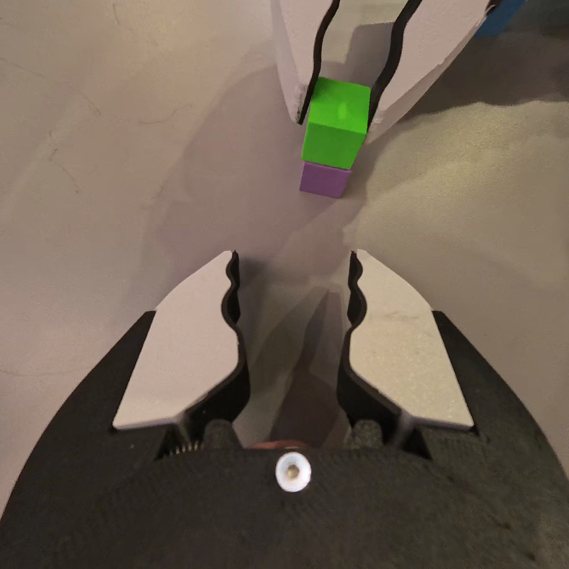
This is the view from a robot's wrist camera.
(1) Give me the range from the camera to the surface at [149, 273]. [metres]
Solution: 0.147 m
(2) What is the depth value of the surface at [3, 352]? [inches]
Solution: 5.3 in
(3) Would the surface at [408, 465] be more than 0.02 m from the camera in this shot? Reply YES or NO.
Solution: YES
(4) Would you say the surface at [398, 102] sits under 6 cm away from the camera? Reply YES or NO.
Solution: NO
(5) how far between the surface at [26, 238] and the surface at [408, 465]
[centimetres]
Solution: 18.6 cm
